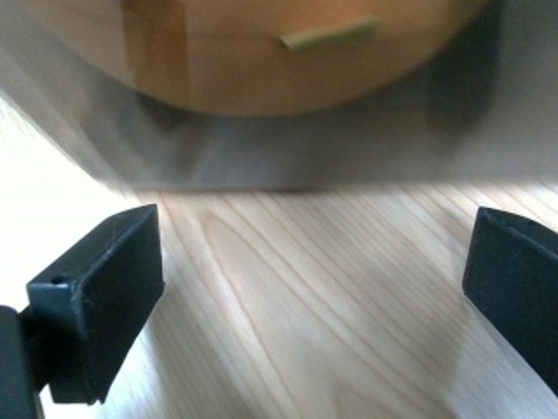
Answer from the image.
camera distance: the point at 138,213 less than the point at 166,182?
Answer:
yes
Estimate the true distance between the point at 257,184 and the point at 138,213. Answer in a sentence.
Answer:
The vector from the point at 257,184 to the point at 138,213 has a length of 4.4 centimetres.
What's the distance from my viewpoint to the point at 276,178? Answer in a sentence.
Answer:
Relative to the camera, the point at 276,178 sits at a depth of 12.0 centimetres.
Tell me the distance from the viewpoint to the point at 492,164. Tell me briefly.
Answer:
The point at 492,164 is at a depth of 12.5 centimetres.
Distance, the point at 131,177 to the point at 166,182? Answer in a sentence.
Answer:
The estimated distance from the point at 166,182 to the point at 131,177 is 1.2 centimetres.
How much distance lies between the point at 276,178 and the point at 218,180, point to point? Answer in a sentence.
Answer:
The direct distance between the point at 276,178 and the point at 218,180 works out to 1.8 centimetres.
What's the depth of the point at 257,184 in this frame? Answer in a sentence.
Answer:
Seen from the camera, the point at 257,184 lies at a depth of 11.9 centimetres.
